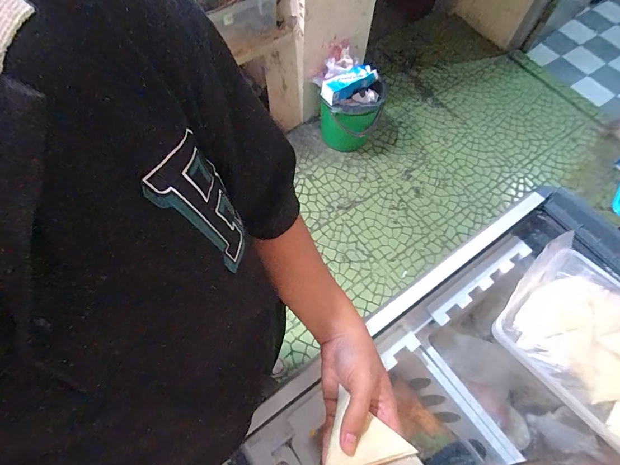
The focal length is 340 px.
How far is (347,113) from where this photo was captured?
4.710 feet

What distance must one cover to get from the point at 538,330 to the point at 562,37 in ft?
7.652

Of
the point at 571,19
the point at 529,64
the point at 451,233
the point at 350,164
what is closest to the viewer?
the point at 451,233

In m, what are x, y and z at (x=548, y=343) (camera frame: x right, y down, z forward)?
(0.358, 0.167, 0.511)

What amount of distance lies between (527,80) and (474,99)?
0.313 metres

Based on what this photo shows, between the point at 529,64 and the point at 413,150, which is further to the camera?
the point at 529,64

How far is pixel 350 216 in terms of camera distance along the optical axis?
1.535m

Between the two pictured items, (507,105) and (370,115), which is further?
(507,105)

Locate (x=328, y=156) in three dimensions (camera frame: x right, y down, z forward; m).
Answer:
(0.091, -0.371, 1.648)

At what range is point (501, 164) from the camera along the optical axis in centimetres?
164.2

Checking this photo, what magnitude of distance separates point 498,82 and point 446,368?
5.805 feet

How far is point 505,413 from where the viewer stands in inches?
26.47

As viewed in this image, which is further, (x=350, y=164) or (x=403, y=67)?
(x=403, y=67)

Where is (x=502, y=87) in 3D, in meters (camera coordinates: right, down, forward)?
(1.019, -0.770, 1.798)

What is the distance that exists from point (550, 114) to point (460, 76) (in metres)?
0.493

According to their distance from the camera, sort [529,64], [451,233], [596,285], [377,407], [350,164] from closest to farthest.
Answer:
1. [377,407]
2. [596,285]
3. [451,233]
4. [350,164]
5. [529,64]

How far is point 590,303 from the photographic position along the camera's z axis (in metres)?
0.530

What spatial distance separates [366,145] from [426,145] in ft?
0.975

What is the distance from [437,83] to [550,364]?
5.712 feet

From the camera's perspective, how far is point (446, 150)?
1.672 metres

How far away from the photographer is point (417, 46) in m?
1.985

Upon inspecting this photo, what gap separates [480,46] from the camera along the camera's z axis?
75.50 inches

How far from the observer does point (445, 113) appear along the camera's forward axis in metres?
1.748
